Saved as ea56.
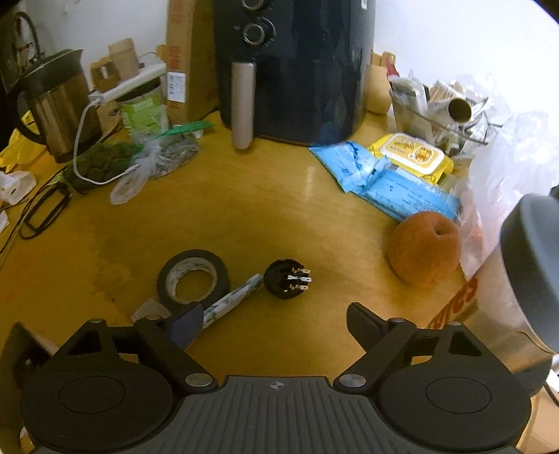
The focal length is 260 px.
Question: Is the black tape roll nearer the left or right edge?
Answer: left

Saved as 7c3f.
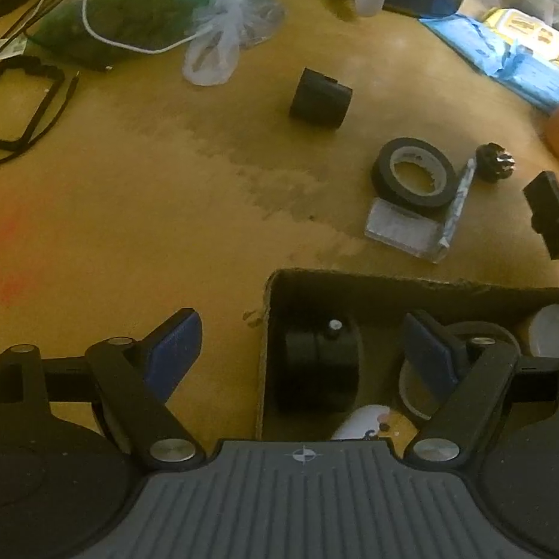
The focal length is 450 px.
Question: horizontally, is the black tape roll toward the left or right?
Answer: right

